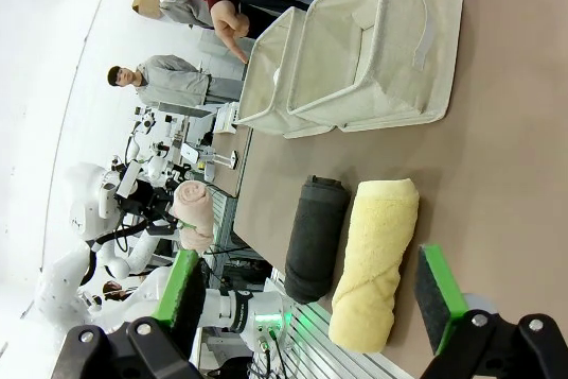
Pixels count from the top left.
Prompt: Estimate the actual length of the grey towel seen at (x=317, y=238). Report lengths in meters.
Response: Roughly 0.213 m.

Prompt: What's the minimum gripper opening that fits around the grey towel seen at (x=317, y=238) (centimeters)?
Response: The grey towel seen at (x=317, y=238): about 8.0 cm.

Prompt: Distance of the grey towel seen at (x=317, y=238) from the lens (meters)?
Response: Roughly 0.595 m from the viewpoint.

